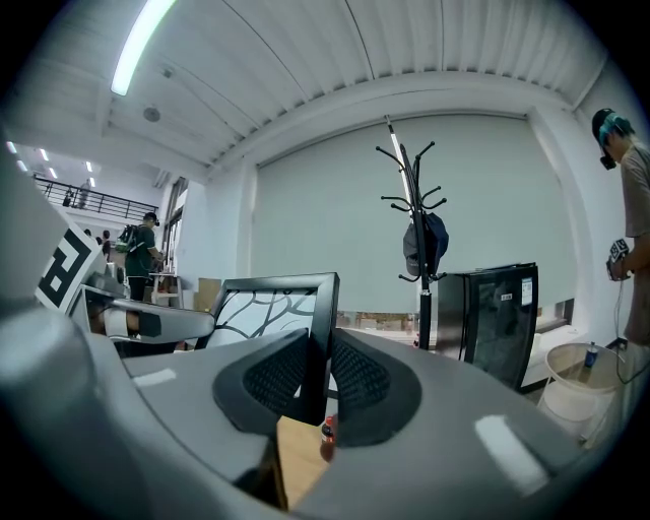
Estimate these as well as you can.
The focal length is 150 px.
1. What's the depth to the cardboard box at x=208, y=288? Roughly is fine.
roughly 170 centimeters
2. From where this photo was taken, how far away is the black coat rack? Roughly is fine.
roughly 61 centimeters
